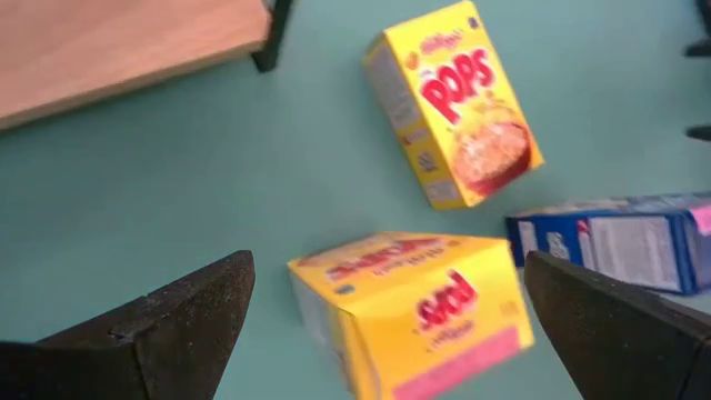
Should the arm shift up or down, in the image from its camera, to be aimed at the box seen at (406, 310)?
down
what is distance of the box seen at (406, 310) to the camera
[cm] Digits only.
12.0
